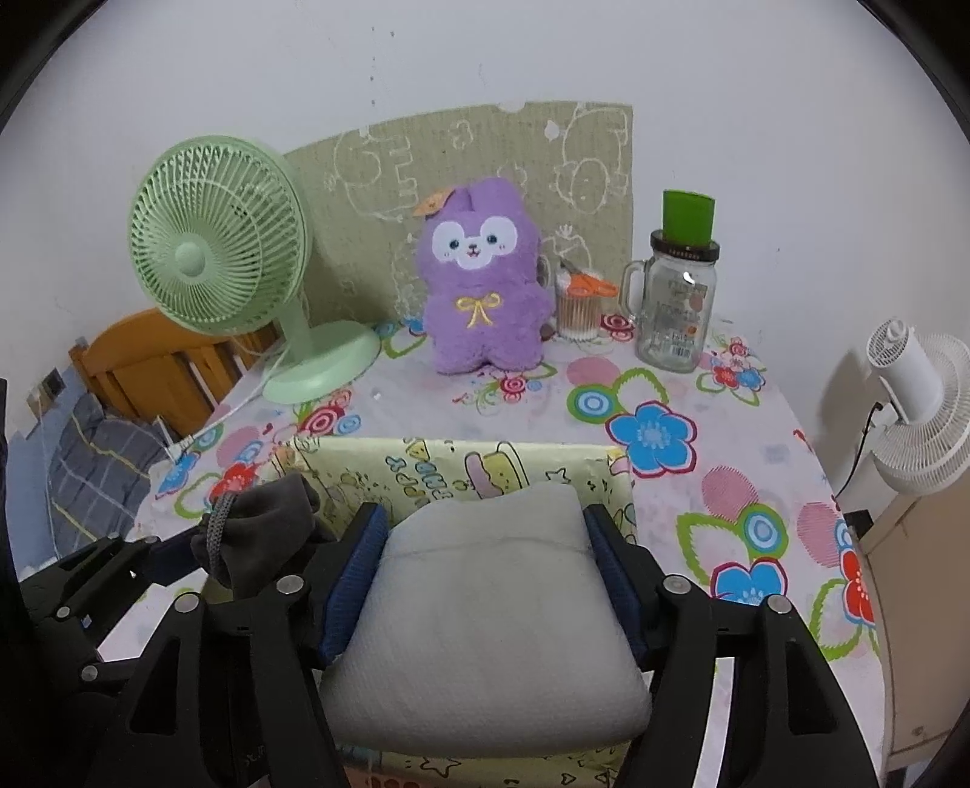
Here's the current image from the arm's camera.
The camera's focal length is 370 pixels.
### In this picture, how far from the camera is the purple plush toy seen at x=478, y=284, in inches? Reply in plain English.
The purple plush toy seen at x=478, y=284 is at a depth of 14.1 inches.

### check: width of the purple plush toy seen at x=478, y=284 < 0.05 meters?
No

